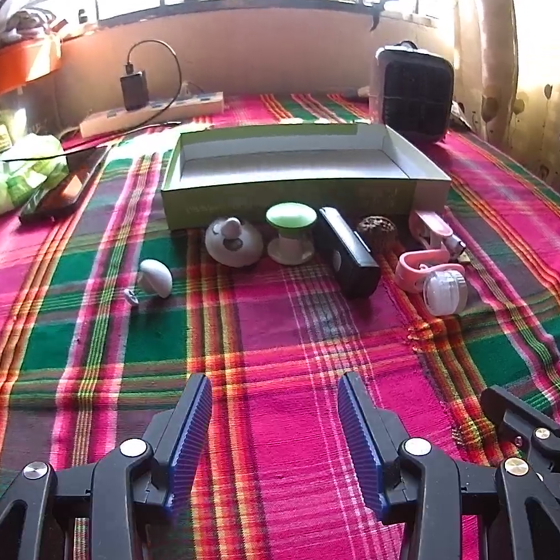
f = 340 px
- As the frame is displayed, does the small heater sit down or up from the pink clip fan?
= up
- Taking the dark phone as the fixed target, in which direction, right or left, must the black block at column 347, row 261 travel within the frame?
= left
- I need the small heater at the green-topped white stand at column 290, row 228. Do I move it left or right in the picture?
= left
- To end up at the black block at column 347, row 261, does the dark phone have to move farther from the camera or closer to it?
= closer
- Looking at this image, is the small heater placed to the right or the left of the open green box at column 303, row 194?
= right
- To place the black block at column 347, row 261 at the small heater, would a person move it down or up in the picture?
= up
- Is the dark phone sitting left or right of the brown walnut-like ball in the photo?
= left
